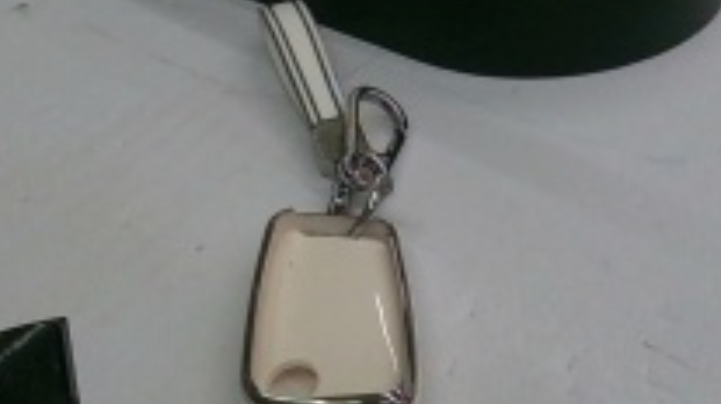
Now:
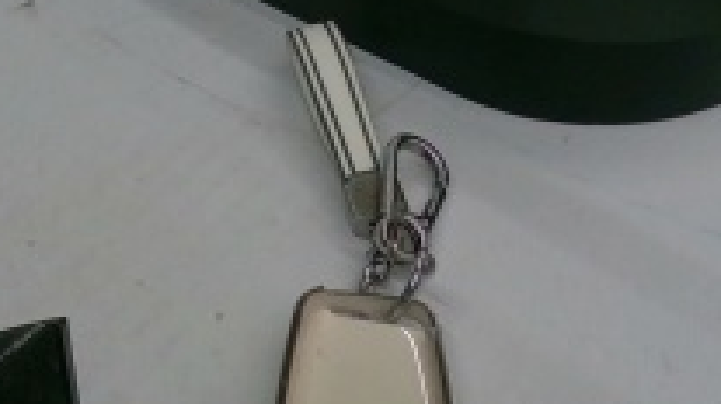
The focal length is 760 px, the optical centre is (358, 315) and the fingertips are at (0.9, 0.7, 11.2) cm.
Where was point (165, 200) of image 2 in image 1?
[149, 157]
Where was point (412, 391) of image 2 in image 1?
[374, 290]
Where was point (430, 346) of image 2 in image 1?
[389, 253]
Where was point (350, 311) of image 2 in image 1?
[316, 232]
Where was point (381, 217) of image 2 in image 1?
[345, 154]
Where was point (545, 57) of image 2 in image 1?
[490, 15]
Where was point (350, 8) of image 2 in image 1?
out of view
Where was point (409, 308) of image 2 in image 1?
[370, 225]
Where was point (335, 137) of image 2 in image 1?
[302, 93]
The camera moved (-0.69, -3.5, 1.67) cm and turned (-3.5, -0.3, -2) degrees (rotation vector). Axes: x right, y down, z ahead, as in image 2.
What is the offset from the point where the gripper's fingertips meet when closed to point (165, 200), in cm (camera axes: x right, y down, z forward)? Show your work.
Match in image 1: (149, 157)
Lens distortion: small
With the camera's turn undone = (149, 157) rotated by (3.5, 0.3, 2) degrees = (157, 101)
Disparity in y = 101 - 200 = -99 px
Pixels from centre = 101 - 315 = -214 px
Depth = (focal length * move down - pixels from centre * move ahead) / disparity = (760 * (-3.5) - (-214) * 1.67) / (-99) = (-2660 - (-357.38)) / (-99) = -2302.62 / (-99) = 23.3 cm
Right of the camera = (x - centre x) * depth / focal length = (165 - 358) * 23.3 / 760 = -5.9 cm
Down from the camera = (y - centre y) * depth / focal length = (200 - 315) * 23.3 / 760 = -3.5 cm
Offset = (right, down, depth) - fingertips = (-5.9, -3.5, 23.3) - (0.9, 0.7, 11.2) = (-6.8, -4.2, 12.1) cm
Between the fingers? no
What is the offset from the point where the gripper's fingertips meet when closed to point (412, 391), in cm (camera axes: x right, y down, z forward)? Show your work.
Match in image 1: (374, 290)
Lens distortion: small
With the camera's turn undone = (374, 290) rotated by (3.5, 0.3, 2) degrees = (380, 244)
Disparity in y = 244 - 391 = -147 px
Pixels from centre = 244 - 315 = -71 px
Depth = (focal length * move down - pixels from centre * move ahead) / disparity = (760 * (-3.5) - (-71) * 1.67) / (-147) = (-2660 - (-118.57)) / (-147) = -2541.43 / (-147) = 17.3 cm
Right of the camera = (x - centre x) * depth / focal length = (412 - 358) * 17.3 / 760 = 1.2 cm
Down from the camera = (y - centre y) * depth / focal length = (391 - 315) * 17.3 / 760 = 1.7 cm
Offset = (right, down, depth) - fingertips = (1.2, 1.7, 17.3) - (0.9, 0.7, 11.2) = (0.3, 1.0, 6.1) cm
Between the fingers? no
